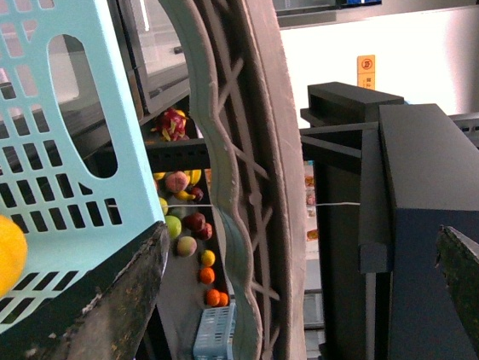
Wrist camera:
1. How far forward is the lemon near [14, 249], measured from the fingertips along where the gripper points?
10.4 cm
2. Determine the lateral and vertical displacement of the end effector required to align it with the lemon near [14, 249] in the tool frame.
left by 19.7 cm / down by 10.8 cm
